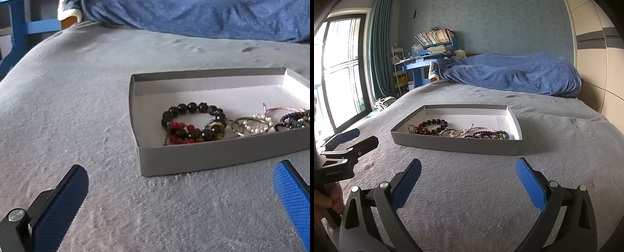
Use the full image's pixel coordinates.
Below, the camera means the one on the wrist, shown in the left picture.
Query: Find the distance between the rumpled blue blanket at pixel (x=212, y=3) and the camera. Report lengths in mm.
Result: 879 mm
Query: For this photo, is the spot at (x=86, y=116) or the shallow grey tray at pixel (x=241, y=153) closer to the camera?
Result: the shallow grey tray at pixel (x=241, y=153)
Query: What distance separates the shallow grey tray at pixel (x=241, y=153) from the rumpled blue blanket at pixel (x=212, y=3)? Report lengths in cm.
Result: 88.5 cm
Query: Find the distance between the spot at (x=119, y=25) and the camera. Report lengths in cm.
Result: 92.5 cm
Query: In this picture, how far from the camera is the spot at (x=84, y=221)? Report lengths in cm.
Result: 17.3 cm
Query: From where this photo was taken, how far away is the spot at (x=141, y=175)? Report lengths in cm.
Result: 21.5 cm
